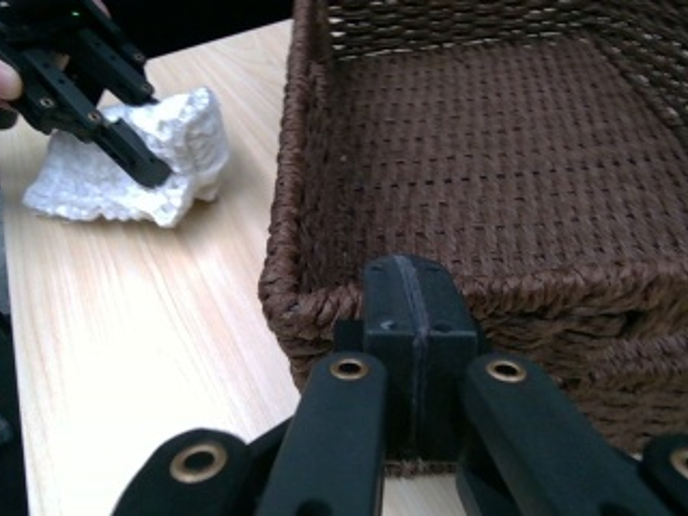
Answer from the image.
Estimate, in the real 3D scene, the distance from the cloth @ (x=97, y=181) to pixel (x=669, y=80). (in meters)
Around 0.381m.

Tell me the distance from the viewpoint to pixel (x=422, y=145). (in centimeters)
It's roughly 32.0cm from the lens.

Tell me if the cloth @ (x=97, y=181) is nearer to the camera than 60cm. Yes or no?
yes

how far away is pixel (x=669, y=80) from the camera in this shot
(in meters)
Estimated at 0.315m.

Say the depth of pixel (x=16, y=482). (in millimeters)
Pixel (x=16, y=482) sits about 276mm away.

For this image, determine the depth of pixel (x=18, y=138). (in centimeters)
I'd say 39.6cm.

